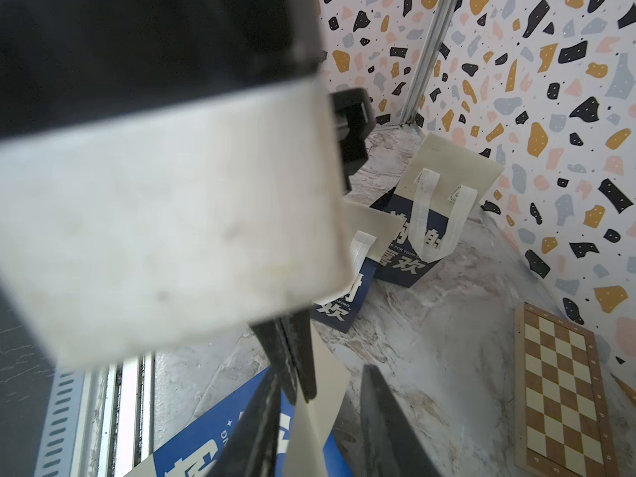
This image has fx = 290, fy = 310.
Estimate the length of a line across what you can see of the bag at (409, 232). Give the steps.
Physical size ≈ 25.6 cm
Opposite edges: (381, 279), (462, 147)
Size in pixels = √((462 - 381)² + (279 - 147)²) = 155 px
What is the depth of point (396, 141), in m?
0.83
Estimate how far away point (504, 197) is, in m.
0.67
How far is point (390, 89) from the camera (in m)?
0.86
